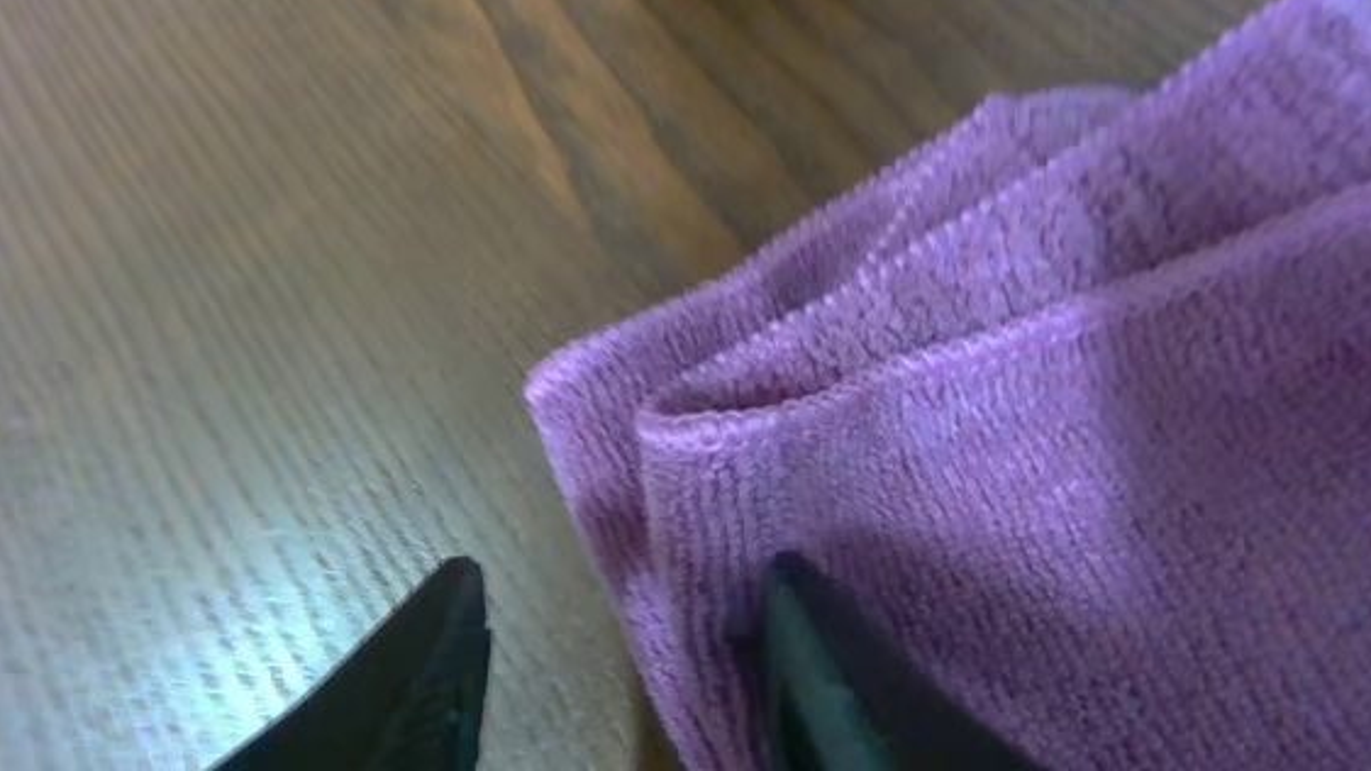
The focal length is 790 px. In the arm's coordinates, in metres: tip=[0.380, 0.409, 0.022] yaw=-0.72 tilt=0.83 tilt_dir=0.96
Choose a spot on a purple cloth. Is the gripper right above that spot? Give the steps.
Purple cloth: pixel (1028, 394)
Spot straight below the gripper: (622, 623)
Error right in the image ~ 0.056 m
Error up in the image ~ 0.029 m
Image right, in the arm's axes = (cos(yaw), sin(yaw)) = (cos(-0.72), sin(-0.72)) = (0.752, -0.659)
Image up, in the arm's axes = (-sin(yaw), cos(yaw)) = (0.659, 0.752)
Move = error right * image right + error up * image up = 0.056 * (0.752, -0.659) + 0.029 * (0.659, 0.752) = (0.061, -0.015) m
New position = tip + move = (0.380, 0.409) + (0.061, -0.015) = (0.441, 0.394) m
Distance to move = sqrt(0.061**2 + (-0.015)**2) = 0.063 m
Lined up (within 0.02 m)? 0.063 >= 0.02, so no
